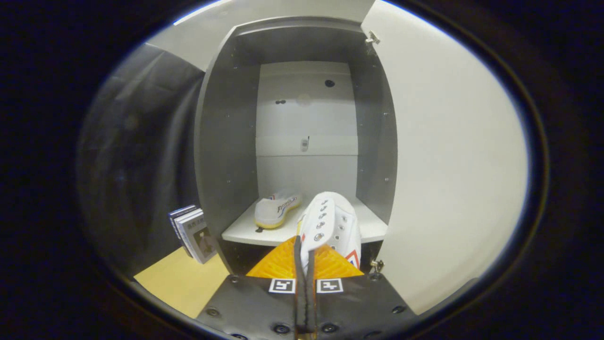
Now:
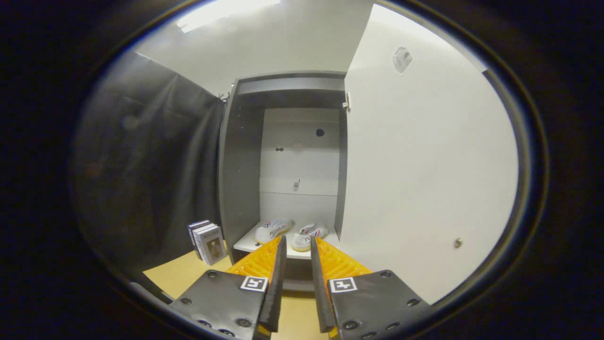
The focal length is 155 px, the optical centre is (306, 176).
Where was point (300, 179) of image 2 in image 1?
[310, 136]
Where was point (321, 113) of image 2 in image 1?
[329, 65]
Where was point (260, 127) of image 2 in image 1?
[255, 79]
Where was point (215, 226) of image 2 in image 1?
[201, 212]
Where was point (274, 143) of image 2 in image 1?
[273, 96]
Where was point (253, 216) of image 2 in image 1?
[249, 191]
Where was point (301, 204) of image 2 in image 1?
[313, 170]
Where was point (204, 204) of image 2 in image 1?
[189, 185]
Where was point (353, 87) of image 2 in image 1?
[374, 24]
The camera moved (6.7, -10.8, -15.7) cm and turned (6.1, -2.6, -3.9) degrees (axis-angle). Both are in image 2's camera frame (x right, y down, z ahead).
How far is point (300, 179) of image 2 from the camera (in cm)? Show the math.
Match in image 1: (310, 136)
Lens distortion: too large to triangulate
Depth ≈ 65.4 cm
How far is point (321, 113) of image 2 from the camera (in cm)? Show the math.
Match in image 1: (329, 65)
Lens distortion: too large to triangulate
Depth ≈ 64.1 cm
